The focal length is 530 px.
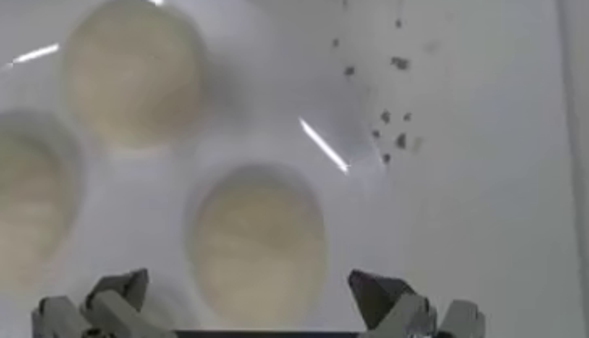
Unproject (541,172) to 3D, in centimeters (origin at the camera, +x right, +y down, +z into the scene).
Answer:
(18.5, 0.2, 42.8)

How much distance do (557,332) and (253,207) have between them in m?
0.25

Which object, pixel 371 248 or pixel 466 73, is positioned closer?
pixel 371 248

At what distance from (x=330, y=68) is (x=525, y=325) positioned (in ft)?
0.77

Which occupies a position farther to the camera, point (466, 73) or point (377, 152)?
point (466, 73)

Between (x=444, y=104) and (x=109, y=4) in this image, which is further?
(x=444, y=104)

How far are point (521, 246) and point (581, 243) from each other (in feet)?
0.19

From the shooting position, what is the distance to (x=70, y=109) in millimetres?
290

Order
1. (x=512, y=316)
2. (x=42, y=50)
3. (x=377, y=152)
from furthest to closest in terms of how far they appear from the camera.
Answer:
(x=512, y=316), (x=377, y=152), (x=42, y=50)

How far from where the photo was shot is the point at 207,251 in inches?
12.42

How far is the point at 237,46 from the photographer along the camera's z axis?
32.5cm

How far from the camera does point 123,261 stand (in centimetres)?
29.6

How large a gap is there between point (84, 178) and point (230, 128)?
93mm

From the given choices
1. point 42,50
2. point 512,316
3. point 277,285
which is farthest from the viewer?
point 512,316

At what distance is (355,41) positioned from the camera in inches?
14.81

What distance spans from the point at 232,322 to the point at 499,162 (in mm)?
232

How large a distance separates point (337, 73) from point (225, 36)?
8.6cm

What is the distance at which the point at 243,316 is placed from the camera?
0.32 metres

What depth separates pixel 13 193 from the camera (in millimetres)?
267

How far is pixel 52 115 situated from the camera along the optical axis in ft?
0.94

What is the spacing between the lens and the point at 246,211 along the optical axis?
12.87 inches

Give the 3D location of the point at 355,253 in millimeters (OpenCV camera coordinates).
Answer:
(38, 54, 351)

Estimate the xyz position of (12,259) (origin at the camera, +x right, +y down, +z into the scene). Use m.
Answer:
(-0.148, 0.048, 0.262)
